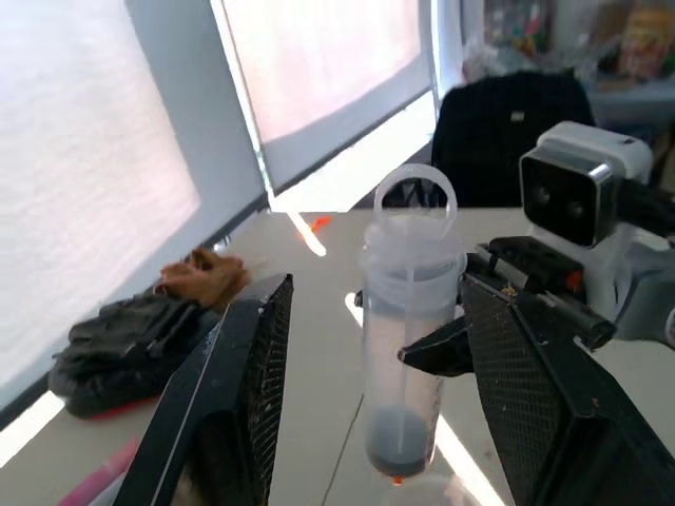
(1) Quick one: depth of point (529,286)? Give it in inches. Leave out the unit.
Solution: 7.5
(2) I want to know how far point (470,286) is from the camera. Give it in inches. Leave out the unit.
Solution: 4.2
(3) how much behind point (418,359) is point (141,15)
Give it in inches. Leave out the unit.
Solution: 26.3
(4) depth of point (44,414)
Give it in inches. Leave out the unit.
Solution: 26.3
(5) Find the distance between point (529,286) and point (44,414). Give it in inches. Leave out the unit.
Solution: 30.4
